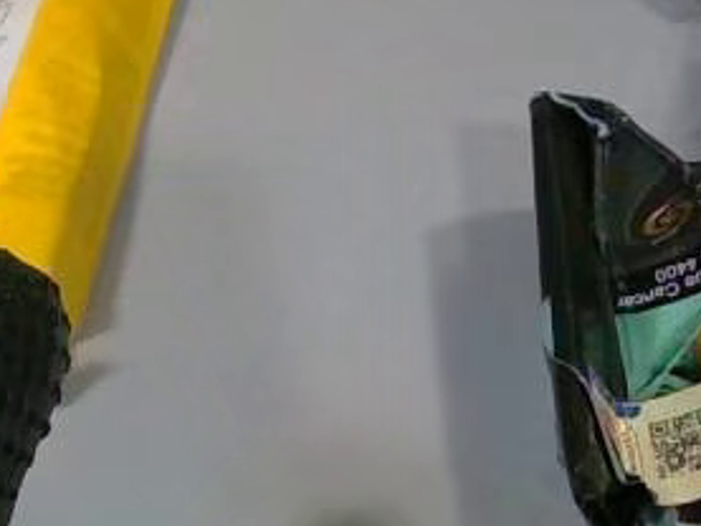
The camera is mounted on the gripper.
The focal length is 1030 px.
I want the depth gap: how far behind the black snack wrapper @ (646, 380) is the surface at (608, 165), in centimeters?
2.6
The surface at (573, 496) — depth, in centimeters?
15.1
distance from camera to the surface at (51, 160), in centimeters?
19.9
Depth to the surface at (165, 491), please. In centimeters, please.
16.5
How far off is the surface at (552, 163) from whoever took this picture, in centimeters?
18.4
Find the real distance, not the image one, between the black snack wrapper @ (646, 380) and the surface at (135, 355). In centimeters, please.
9.0
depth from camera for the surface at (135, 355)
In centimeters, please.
18.7
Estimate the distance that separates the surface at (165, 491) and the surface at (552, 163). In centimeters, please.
8.8
